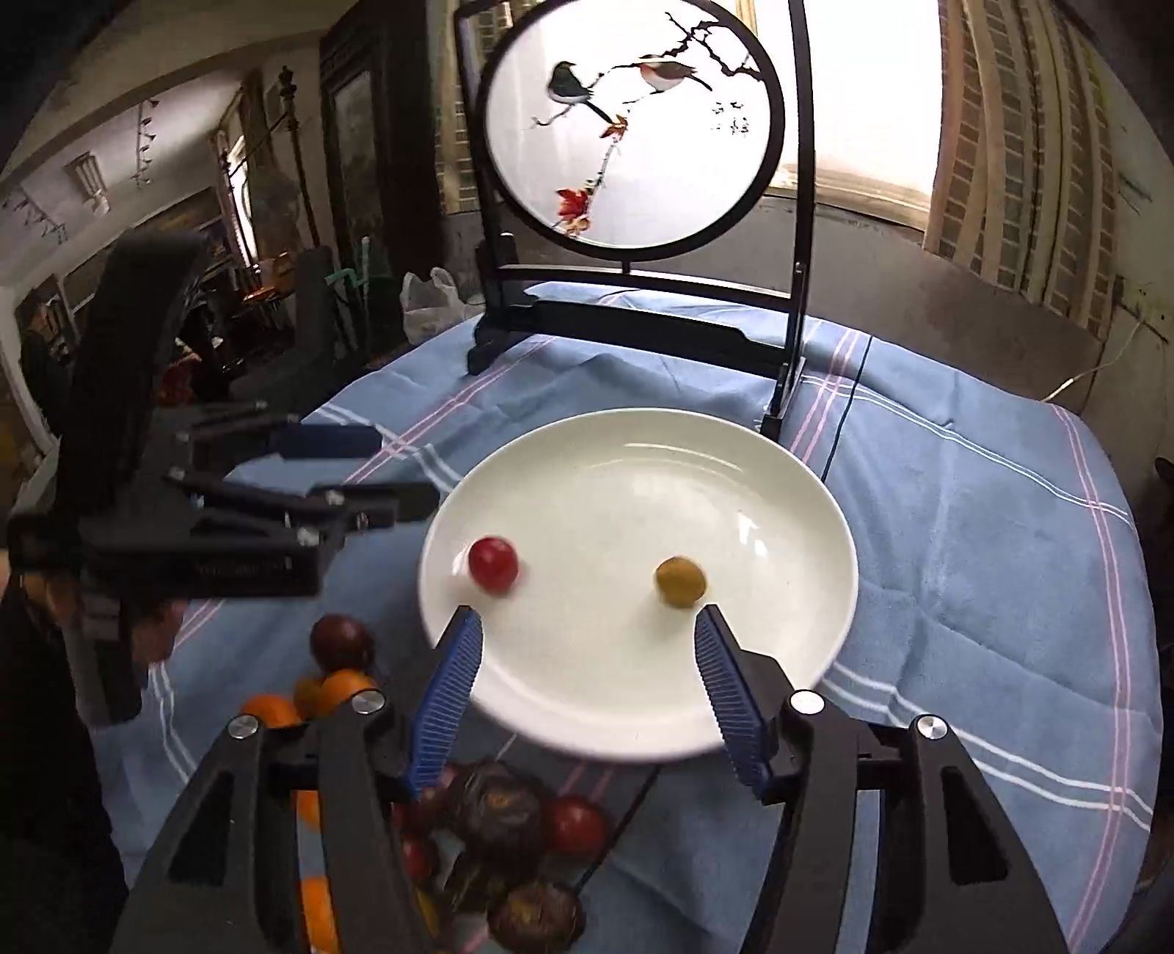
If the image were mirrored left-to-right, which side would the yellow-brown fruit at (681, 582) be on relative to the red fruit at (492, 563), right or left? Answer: left
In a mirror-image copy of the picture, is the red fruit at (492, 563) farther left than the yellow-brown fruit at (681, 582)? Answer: no
